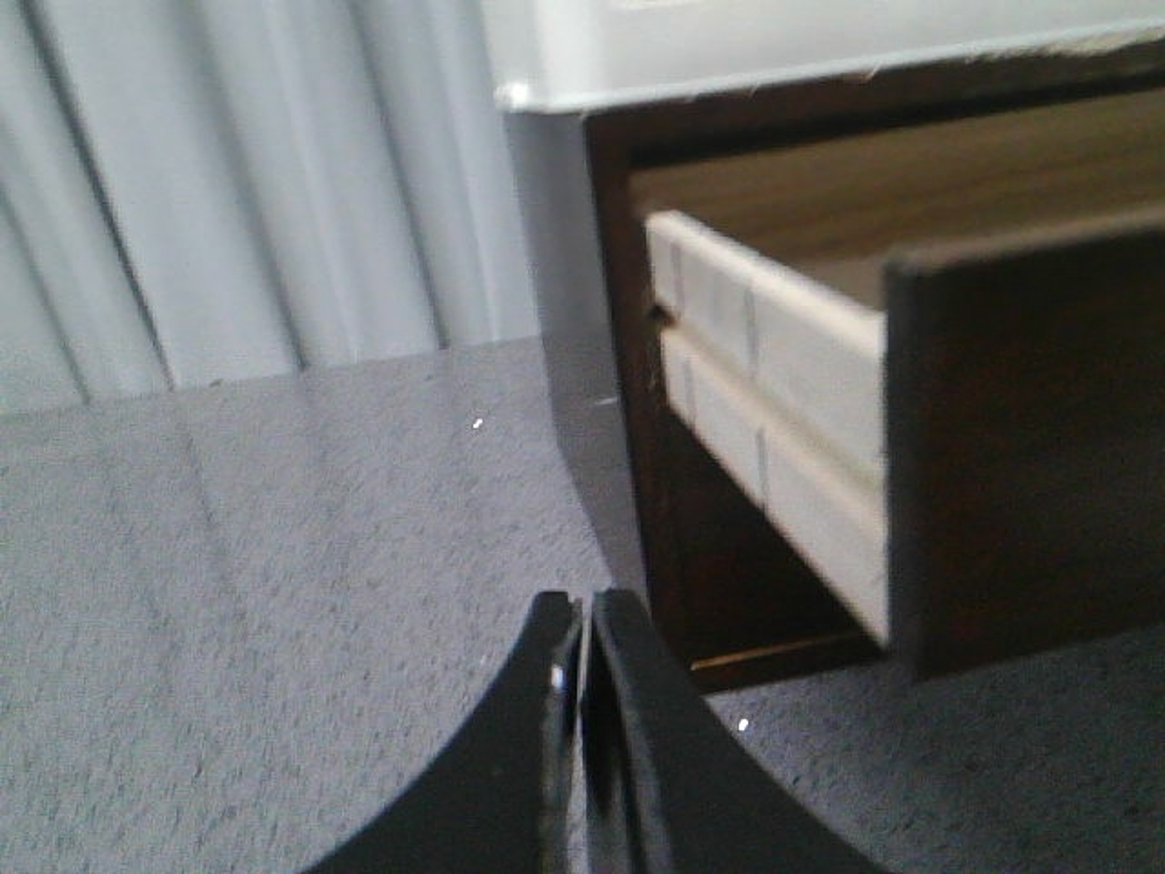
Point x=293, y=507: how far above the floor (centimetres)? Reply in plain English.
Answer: Relative to the floor, the height of point x=293, y=507 is 0.0 cm.
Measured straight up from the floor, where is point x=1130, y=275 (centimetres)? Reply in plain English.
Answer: Measured up from the floor, point x=1130, y=275 is at 17.9 cm.
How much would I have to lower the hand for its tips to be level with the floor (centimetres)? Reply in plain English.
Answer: The fingertips are 14.8 cm off the floor.
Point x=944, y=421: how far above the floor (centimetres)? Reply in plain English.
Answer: Relative to the floor, the height of point x=944, y=421 is 16.2 cm.
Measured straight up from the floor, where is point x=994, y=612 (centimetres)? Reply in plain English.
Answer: Relative to the floor, the height of point x=994, y=612 is 12.4 cm.
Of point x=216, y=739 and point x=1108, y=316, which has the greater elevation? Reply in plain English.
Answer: Of point x=216, y=739 and point x=1108, y=316, point x=1108, y=316 is higher.
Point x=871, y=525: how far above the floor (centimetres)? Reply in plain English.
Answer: Point x=871, y=525 is 13.7 cm above the floor.
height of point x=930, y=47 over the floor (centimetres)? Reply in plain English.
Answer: Relative to the floor, the height of point x=930, y=47 is 20.9 cm.
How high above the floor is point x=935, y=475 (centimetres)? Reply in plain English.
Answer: Point x=935, y=475 is 15.3 cm above the floor.
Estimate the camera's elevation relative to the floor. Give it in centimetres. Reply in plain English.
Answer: The lens's height over the floor is 22.0 cm.
